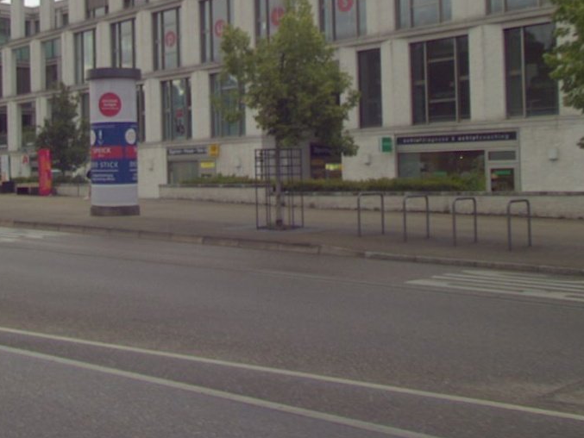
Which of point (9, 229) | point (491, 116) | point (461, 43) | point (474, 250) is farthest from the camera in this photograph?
point (461, 43)

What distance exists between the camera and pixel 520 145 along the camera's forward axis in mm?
33347

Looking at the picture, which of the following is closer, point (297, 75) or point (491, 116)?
point (297, 75)

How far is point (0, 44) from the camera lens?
68562mm

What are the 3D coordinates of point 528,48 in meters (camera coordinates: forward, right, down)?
(33.26, 8.64, -6.19)

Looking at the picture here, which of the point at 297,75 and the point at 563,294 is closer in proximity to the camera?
the point at 563,294

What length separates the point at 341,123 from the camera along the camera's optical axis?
1917 centimetres

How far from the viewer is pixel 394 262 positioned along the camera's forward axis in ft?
51.0

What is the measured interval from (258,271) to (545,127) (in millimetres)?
21064

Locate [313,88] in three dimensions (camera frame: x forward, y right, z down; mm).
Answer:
(19085, 439, -2797)

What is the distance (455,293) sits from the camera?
39.4ft

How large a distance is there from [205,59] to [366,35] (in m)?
11.2

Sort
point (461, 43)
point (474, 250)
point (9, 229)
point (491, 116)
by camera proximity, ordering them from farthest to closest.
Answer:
point (461, 43) > point (491, 116) > point (9, 229) > point (474, 250)

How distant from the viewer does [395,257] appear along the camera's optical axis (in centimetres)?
1601

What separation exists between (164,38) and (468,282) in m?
37.4

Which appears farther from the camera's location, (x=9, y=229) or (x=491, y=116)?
(x=491, y=116)

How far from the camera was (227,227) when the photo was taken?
68.2 ft

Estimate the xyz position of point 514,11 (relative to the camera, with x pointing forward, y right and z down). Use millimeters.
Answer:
(33193, 8192, -7561)

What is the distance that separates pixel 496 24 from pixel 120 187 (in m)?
17.2

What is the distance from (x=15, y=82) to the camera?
2371 inches

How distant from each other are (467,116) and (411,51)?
3.79 meters

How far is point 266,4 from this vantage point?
1663 inches

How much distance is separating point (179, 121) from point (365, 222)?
88.4 ft
